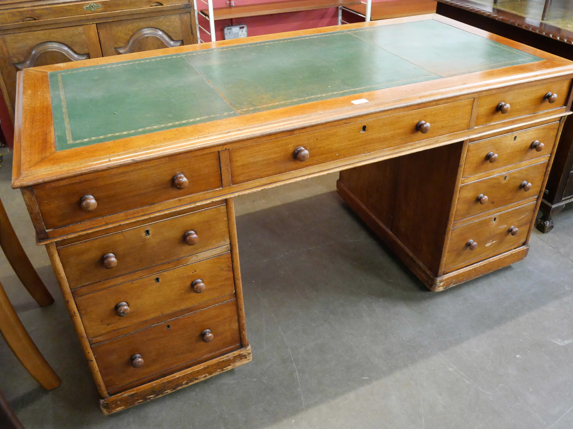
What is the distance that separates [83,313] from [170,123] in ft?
1.97

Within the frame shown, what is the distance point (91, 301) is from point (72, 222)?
11.0 inches

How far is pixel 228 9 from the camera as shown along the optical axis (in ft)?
11.2

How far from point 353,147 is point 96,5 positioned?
2.05 m

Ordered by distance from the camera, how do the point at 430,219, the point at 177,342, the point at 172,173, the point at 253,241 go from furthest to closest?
the point at 253,241
the point at 430,219
the point at 177,342
the point at 172,173

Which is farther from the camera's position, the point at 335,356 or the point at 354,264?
the point at 354,264

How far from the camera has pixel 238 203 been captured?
2.73m

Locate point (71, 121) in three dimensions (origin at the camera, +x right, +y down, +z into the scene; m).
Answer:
(-0.60, -0.26, 1.35)

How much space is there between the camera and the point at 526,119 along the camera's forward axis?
5.72 ft

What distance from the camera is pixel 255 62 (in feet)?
5.70

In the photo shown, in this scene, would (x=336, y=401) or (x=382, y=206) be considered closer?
(x=336, y=401)

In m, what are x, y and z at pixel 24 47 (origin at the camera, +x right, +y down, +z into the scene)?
(-1.47, -0.94, 2.70)

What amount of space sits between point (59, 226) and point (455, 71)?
1.35m

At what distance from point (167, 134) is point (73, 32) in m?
1.93

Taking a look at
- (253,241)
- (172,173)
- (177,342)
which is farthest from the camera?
(253,241)

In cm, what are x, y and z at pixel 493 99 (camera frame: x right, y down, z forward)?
(71, -40, 162)

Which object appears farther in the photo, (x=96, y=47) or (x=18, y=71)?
(x=96, y=47)

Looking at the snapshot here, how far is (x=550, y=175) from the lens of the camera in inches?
91.1

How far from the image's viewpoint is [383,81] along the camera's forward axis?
156cm

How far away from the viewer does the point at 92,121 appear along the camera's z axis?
1343 millimetres

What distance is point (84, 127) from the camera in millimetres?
1310

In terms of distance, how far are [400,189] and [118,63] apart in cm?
127

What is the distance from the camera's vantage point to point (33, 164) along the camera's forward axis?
114 centimetres
